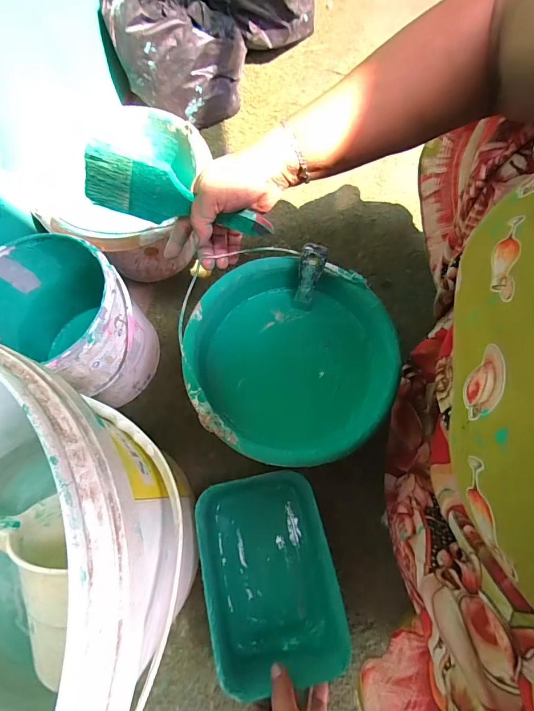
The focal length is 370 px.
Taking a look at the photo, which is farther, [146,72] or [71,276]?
[146,72]

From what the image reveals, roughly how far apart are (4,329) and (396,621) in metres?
0.628

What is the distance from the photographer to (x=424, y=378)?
0.542m

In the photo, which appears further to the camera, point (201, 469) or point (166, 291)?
point (166, 291)

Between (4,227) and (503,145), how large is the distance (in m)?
0.593

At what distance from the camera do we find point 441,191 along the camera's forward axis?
1.617ft

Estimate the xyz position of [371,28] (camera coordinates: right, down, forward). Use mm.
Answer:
(257, -821, 892)

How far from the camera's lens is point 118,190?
0.354m

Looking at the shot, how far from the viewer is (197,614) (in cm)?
46.9

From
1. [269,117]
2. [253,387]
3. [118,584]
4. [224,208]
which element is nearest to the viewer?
[118,584]

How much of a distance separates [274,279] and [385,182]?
35.6 centimetres

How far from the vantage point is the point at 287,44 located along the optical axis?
2.753ft

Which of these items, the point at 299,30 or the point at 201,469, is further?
the point at 299,30

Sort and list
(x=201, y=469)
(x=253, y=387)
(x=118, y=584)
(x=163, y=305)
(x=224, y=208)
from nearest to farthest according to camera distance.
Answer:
(x=118, y=584)
(x=224, y=208)
(x=253, y=387)
(x=201, y=469)
(x=163, y=305)

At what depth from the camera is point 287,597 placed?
1.576 feet

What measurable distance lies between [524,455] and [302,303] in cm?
32.5

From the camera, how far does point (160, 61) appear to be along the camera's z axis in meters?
0.651

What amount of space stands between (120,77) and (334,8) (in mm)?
643

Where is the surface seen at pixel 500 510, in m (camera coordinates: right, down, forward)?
(0.114, 0.075, 0.190)

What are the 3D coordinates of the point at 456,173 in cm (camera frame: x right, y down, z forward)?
(23.4, -23.0, 45.7)

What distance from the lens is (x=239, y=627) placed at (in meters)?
0.462

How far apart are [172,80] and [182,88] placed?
0.022 m

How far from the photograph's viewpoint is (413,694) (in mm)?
306
